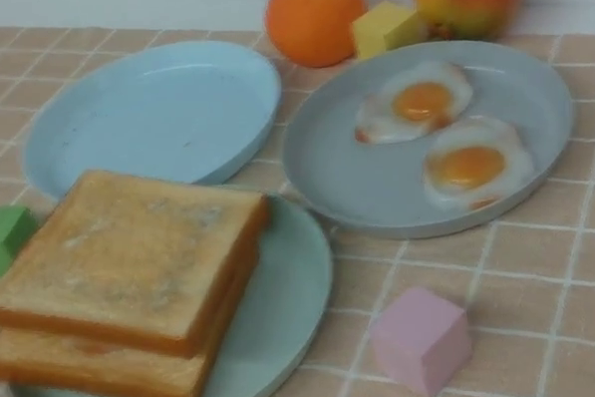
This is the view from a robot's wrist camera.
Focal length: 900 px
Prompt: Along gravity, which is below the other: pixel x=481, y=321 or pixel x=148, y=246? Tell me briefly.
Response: Of pixel x=481, y=321 and pixel x=148, y=246, pixel x=481, y=321 is lower.

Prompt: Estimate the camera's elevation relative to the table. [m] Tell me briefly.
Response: The camera is 0.367 m above the table.

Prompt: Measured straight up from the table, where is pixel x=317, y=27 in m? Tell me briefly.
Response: Relative to the table, the height of pixel x=317, y=27 is 0.036 m.

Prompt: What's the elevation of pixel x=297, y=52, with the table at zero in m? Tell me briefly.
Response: Pixel x=297, y=52 is 0.018 m above the table.

